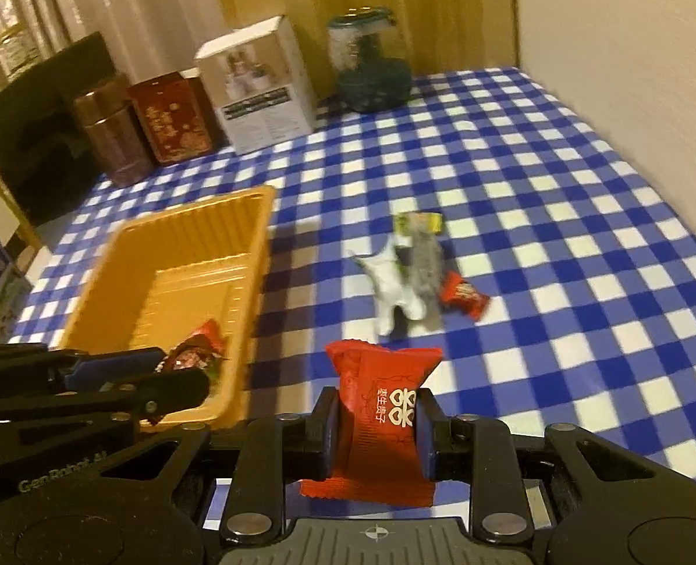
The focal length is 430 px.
Q1. between the surface at (254, 529) and the surface at (320, 140) which is further from camera
A1. The surface at (320, 140), by depth.

Q2. between the surface at (421, 404) and the surface at (664, 218) which is further from camera
A2. The surface at (664, 218), by depth.

Q3. between the surface at (252, 49) and the surface at (595, 177) which is further from camera
A3. The surface at (252, 49), by depth.

